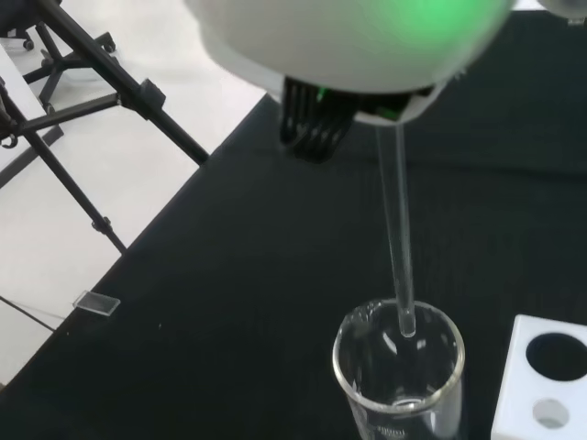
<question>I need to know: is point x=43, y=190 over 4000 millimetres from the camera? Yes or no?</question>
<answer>no</answer>
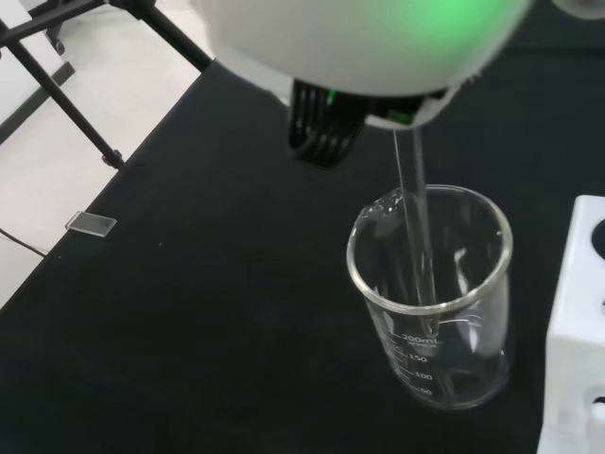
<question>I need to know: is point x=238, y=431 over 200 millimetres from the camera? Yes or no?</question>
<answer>yes</answer>
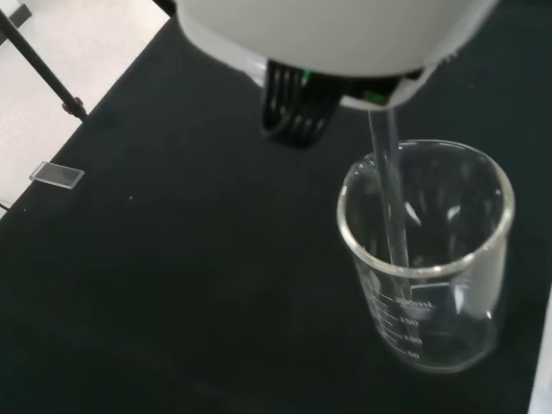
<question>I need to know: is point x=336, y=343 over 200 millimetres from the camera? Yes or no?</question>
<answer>yes</answer>
